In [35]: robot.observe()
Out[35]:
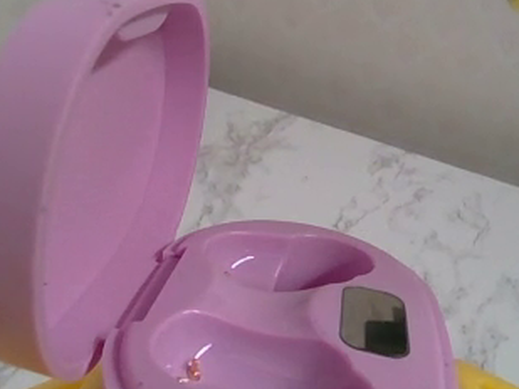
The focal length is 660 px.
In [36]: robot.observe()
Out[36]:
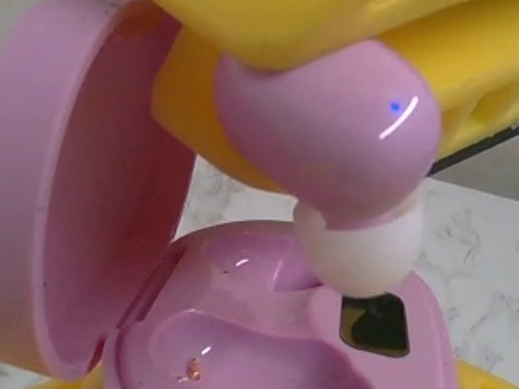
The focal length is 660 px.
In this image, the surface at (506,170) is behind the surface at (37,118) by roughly sixty-five centimetres.
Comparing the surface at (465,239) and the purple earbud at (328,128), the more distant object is the surface at (465,239).
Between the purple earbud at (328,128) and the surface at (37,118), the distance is two centimetres.
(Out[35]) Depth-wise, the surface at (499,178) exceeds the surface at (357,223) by fifteen centimetres.
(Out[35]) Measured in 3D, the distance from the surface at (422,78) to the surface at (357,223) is twenty-two centimetres.
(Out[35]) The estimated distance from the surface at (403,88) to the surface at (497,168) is fourteen centimetres.
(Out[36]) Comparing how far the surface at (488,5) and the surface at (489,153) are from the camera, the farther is the surface at (489,153).
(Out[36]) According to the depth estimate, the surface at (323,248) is six centimetres from the camera.
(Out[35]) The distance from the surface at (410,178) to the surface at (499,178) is fifteen centimetres.
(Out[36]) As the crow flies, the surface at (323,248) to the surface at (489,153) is sixty-eight centimetres.
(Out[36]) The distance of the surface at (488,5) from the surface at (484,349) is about forty-four centimetres.
